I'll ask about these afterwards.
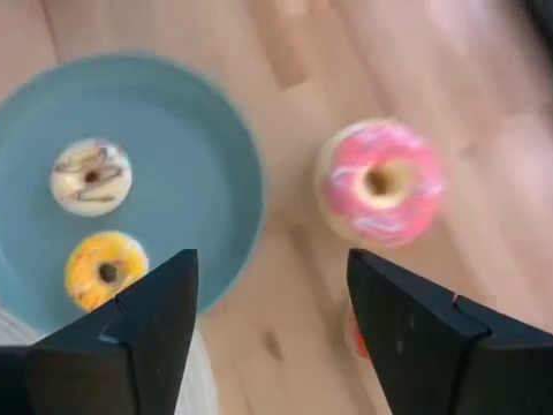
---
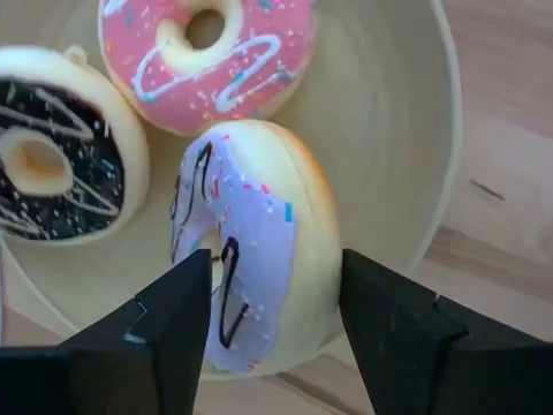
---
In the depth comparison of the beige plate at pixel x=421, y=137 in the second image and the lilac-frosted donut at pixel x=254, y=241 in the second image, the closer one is the lilac-frosted donut.
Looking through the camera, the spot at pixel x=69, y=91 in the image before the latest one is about 24.0 cm away.
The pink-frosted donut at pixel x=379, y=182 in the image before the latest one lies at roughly 25.0 cm from the camera.
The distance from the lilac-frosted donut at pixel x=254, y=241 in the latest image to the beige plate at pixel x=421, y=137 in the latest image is 8.2 cm.
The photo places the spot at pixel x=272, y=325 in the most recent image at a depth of 8.8 cm.
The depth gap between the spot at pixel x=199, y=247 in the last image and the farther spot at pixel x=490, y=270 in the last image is 3.6 cm.
